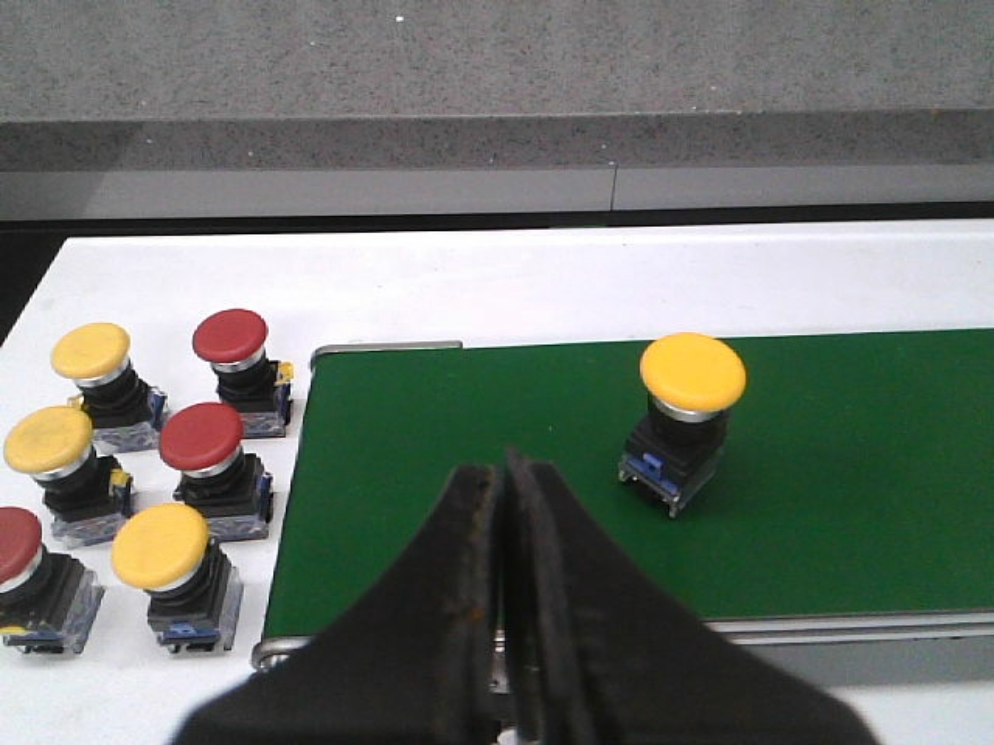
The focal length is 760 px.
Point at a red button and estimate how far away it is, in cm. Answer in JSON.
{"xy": [202, 435], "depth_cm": 35.1}
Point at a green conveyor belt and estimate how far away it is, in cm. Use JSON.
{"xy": [847, 503], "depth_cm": 32.5}
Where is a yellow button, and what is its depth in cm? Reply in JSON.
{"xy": [160, 544], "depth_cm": 31.2}
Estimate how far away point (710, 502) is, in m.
0.327
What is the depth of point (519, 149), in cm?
52.5
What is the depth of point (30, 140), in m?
0.517
